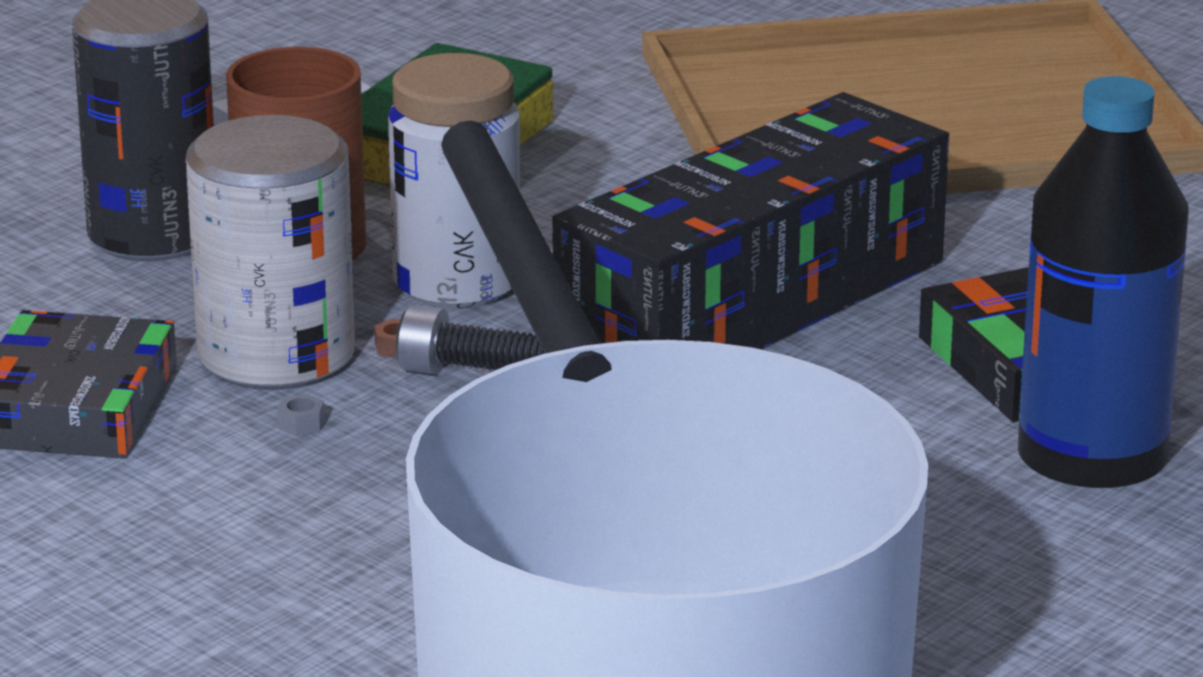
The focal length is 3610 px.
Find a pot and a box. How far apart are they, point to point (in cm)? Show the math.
Pot: at (654, 498), depth ≈ 150.2 cm
Box: at (82, 381), depth ≈ 162.9 cm
Offset in the image plane ≈ 26.0 cm
Depth offset = 162.9 - 150.2 = 12.7 cm
Straight-line distance = √(offset in the image plane² + depth offset²) = √(26.0² + 12.7²) = 28.9 cm
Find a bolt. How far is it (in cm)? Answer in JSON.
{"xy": [456, 343], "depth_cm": 167.5}
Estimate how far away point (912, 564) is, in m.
1.364
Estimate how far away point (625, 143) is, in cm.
192.0
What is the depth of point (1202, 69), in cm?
200.8
